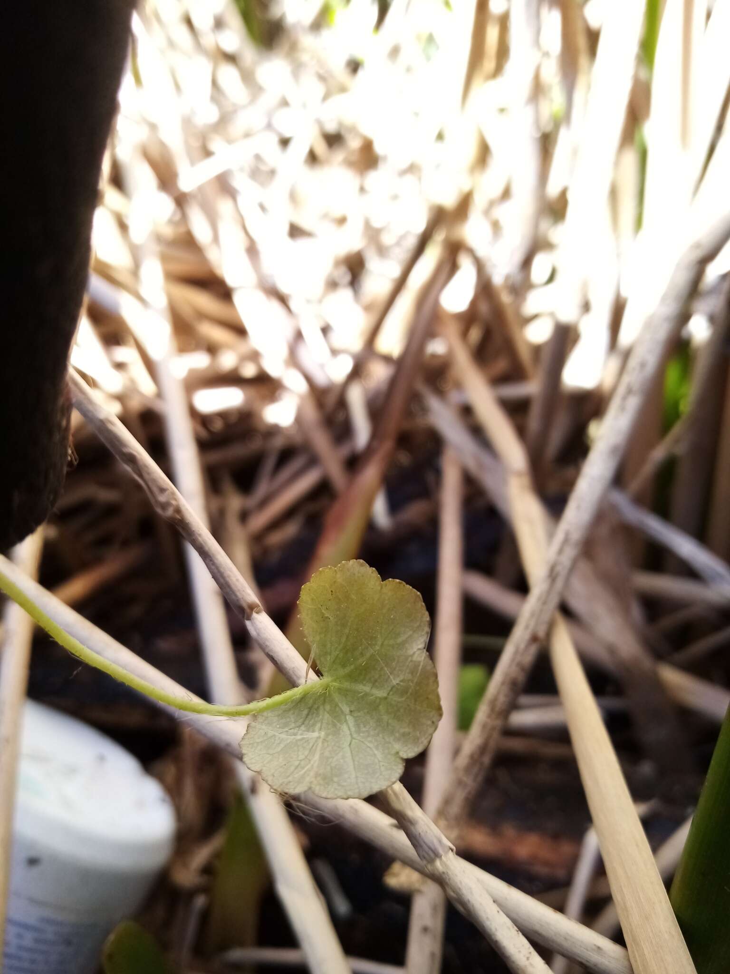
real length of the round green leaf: 2.4 centimeters
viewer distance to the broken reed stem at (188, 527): 11.4 centimeters
